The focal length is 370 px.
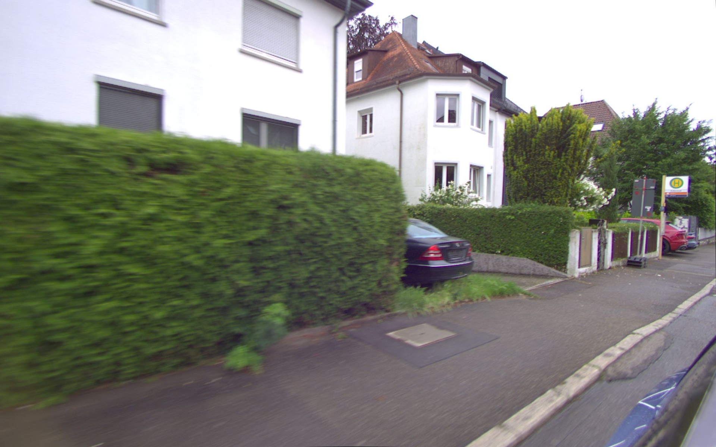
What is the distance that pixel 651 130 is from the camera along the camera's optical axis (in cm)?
2510

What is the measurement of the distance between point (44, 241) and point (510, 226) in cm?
1091

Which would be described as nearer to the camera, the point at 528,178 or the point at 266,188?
the point at 266,188

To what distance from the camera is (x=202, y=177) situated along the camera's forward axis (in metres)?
3.12

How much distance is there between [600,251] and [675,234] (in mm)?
7631

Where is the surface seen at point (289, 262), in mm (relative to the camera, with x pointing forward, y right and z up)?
(3806, -652, -427)

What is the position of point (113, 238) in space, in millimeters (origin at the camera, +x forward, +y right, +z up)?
(2716, -1757, -134)

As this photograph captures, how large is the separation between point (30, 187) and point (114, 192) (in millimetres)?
467

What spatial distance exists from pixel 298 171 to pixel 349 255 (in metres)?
1.19

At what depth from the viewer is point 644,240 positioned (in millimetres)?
14411

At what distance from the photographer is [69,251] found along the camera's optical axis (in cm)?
257

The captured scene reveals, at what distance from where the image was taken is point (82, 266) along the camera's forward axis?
264 cm

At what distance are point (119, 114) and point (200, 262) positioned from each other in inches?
230

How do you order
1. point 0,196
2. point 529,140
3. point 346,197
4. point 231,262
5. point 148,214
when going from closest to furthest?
point 0,196
point 148,214
point 231,262
point 346,197
point 529,140

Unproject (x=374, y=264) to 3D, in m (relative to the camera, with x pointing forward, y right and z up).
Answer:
(4.85, 0.28, -0.57)

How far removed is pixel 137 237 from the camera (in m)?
2.79

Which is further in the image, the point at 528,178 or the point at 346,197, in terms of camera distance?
the point at 528,178

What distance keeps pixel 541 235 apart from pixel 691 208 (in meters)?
24.0

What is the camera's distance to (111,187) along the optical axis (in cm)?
270

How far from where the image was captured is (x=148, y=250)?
2856 millimetres

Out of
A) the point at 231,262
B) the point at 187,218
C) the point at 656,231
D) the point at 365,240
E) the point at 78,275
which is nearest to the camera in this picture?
the point at 78,275

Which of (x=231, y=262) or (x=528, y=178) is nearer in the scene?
(x=231, y=262)

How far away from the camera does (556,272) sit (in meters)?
9.98
